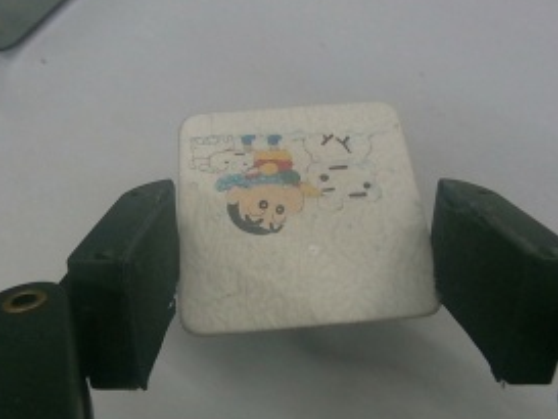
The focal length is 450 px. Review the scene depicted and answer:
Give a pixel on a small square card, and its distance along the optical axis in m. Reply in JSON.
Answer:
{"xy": [305, 225], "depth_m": 0.094}

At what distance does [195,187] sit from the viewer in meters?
0.098

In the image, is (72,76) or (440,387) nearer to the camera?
(440,387)

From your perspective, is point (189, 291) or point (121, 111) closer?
point (189, 291)

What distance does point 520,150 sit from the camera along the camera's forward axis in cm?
14.8

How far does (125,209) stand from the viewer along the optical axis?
8.5cm

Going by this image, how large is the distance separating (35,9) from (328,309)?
0.177m

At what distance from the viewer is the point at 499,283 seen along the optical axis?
0.076 m

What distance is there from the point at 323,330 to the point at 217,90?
0.095m

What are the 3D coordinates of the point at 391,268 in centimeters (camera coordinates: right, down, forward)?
(2.3, 1.2, 9.2)

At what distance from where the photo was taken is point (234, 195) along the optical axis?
0.097 meters

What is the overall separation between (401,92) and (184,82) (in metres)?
0.080

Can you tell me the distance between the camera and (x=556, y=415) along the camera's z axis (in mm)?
110

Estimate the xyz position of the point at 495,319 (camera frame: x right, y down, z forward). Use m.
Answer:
(0.038, 0.019, 0.077)

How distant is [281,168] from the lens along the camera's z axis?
0.099 metres

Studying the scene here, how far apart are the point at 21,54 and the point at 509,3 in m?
0.200

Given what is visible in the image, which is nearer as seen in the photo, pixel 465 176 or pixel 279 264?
pixel 279 264

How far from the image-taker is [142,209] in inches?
3.30
